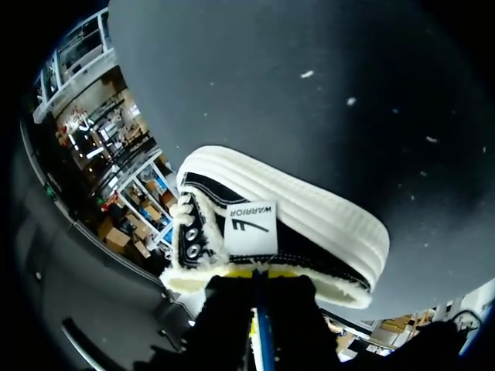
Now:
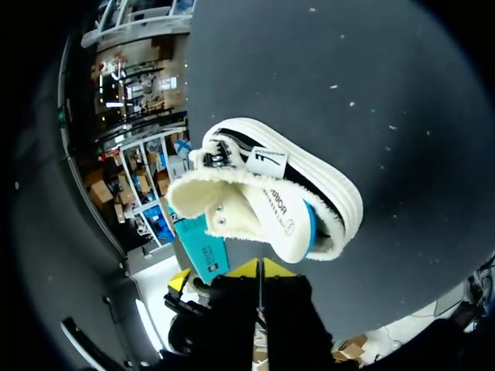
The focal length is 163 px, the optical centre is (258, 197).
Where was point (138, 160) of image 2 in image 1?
[139, 193]
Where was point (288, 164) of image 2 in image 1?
[279, 221]
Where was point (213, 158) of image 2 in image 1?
[188, 236]
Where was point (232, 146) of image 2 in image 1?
[204, 205]
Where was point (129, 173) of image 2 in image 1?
[135, 209]
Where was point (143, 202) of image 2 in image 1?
[160, 229]
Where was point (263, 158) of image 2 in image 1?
[243, 224]
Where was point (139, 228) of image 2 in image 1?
[166, 254]
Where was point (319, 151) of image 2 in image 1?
[318, 179]
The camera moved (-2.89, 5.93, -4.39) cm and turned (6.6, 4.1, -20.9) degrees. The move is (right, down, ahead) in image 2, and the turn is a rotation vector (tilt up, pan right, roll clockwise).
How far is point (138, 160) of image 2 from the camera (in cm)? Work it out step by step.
Match in image 1: (139, 193)
Lens distortion: too large to triangulate
Depth by eye ≈ 214.3 cm
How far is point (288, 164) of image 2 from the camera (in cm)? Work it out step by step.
Match in image 1: (279, 221)
Lens distortion: small
Without the rotation = (279, 221) rotated by (-6.6, -4.1, 20.9) degrees = (254, 244)
Disparity in y = 244 - 164 = 80 px
Pixels from centre = 244 - 197 = 47 px
Depth = (focal length · move down - pixels from centre · move ahead) / disparity = (163 · 5.93 - 47 · (-4.39)) / 80 = (966.59 - (-206.33)) / 80 = 1172.92 / 80 = 14.7 cm
